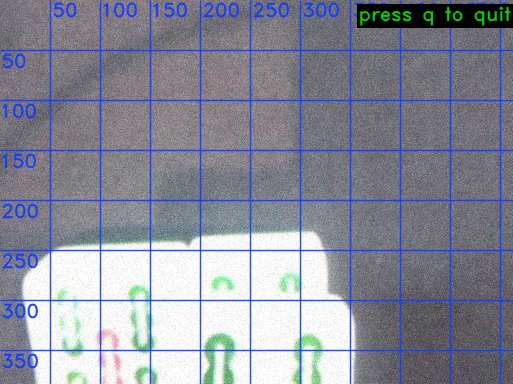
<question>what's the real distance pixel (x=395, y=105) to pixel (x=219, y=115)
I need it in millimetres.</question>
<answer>They're about 45 mm apart.</answer>
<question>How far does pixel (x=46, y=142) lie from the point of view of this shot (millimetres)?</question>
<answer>Roughly 138 mm from the viewpoint.</answer>
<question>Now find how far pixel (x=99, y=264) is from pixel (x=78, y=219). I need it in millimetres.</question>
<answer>It comes to 21 mm.</answer>
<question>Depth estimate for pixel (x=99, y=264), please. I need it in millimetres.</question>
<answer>Roughly 126 mm from the viewpoint.</answer>
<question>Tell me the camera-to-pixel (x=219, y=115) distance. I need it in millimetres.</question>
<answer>Estimated at 137 mm.</answer>
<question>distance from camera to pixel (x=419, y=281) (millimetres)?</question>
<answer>The camera is 145 mm from pixel (x=419, y=281).</answer>
